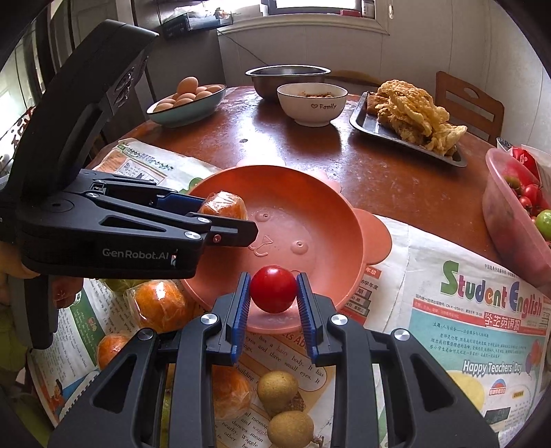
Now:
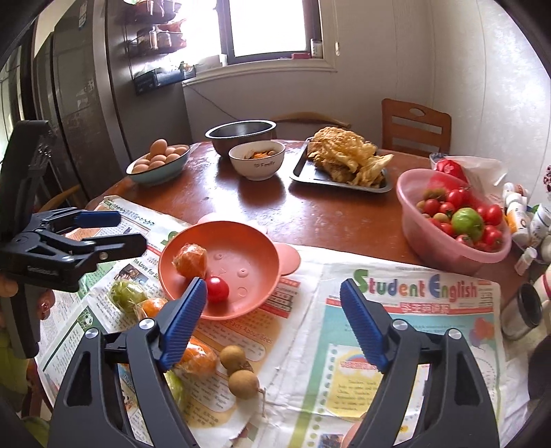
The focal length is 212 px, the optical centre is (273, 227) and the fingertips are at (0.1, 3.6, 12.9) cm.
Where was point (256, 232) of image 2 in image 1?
[325, 188]
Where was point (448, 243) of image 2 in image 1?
[541, 247]
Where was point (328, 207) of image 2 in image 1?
[401, 171]
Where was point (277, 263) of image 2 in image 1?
[359, 241]
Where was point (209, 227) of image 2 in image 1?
[250, 173]
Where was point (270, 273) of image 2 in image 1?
[345, 254]
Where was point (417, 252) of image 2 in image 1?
[498, 248]
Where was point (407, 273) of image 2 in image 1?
[494, 275]
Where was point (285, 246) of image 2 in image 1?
[368, 217]
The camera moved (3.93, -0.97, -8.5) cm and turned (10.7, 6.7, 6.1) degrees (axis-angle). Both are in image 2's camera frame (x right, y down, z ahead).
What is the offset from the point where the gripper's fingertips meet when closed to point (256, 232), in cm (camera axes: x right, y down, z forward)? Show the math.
In image 1: (325, 188)
Lens distortion: small
With the camera's turn undone = (325, 188) rotated by (-10.7, -6.7, -6.1) degrees = (296, 225)
Disparity in x = 296 - 256 = 40 px
Pixels from centre = 296 - 273 = 23 px
Depth = (focal length × move right - pixels from centre × move ahead) / disparity = (212 × 3.93 - 23 × (-8.5)) / 40 = (833.16 - (-195.5)) / 40 = 1028.66 / 40 = 25.7 cm
Right of the camera = (x - centre x) × depth / focal length = (256 - 273) × 25.7 / 212 = -2.1 cm
Down from the camera = (y - centre y) × depth / focal length = (232 - 227) × 25.7 / 212 = 0.6 cm
From the fingertips = (right, down, depth) - fingertips = (-2.1, 0.6, 25.7) - (0.1, 3.6, 12.9) = (-2.2, -3.0, 12.8) cm
Between the fingers? no
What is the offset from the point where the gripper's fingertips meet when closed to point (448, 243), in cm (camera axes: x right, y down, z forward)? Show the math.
In image 1: (541, 247)
Lens distortion: too large to triangulate
Depth ≈ 16.9 cm
Right of the camera ≈ 18.9 cm
Down from the camera ≈ 1.7 cm
From the fingertips = (right, down, depth) - fingertips = (18.9, 1.7, 16.9) - (0.1, 3.6, 12.9) = (18.8, -1.9, 4.0) cm
Between the fingers? no
